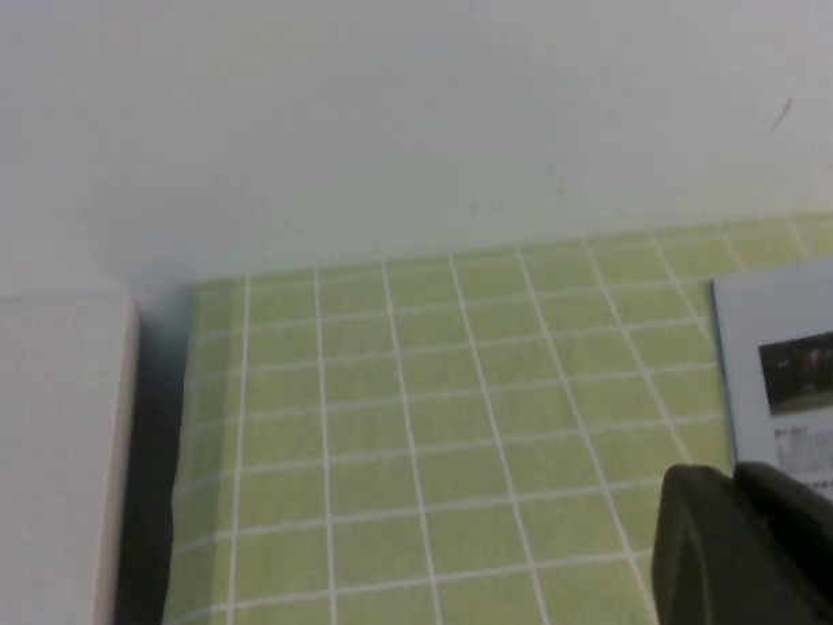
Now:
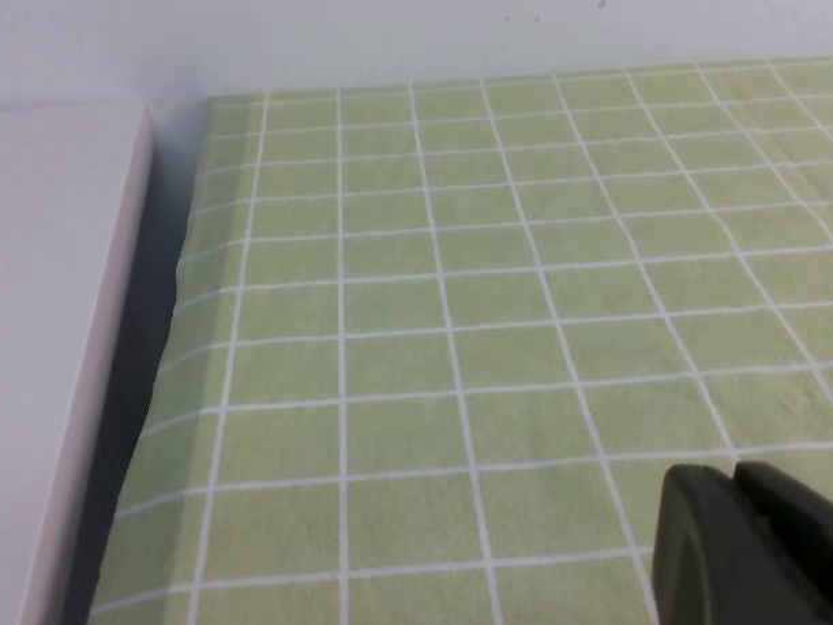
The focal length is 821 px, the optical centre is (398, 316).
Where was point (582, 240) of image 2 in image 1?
[550, 468]
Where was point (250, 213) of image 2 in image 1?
[238, 437]
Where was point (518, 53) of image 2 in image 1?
[486, 231]
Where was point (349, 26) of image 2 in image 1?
[325, 218]
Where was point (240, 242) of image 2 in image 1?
[231, 475]
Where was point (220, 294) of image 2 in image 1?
[214, 544]
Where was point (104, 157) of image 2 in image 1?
[95, 364]
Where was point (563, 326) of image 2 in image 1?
[535, 580]
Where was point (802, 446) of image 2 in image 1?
out of view
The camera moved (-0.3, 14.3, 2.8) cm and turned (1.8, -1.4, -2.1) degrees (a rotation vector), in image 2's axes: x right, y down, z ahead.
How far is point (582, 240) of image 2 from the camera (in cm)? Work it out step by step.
Match in image 1: (550, 468)
Lens distortion: small
Without the rotation = (550, 468) rotated by (-1.8, 1.4, 2.1) degrees = (566, 502)
Shift in y = 502 - 240 = 262 px
Pixels from centre = 502 - 316 = 186 px
Depth = (focal length * move down - pixels from centre * move ahead) / shift = (821 * 14.3 - 186 * 2.8) / 262 = (11740.3 - 520.8) / 262 = 11219.5 / 262 = 42.8 cm
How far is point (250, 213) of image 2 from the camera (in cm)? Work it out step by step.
Match in image 1: (238, 437)
Lens distortion: small
Without the rotation = (238, 437) rotated by (-1.8, 1.4, 2.1) degrees = (253, 457)
Shift in y = 457 - 213 = 244 px
Pixels from centre = 457 - 316 = 141 px
Depth = (focal length * move down - pixels from centre * move ahead) / shift = (821 * 14.3 - 141 * 2.8) / 244 = (11740.3 - 394.8) / 244 = 11345.5 / 244 = 46.5 cm
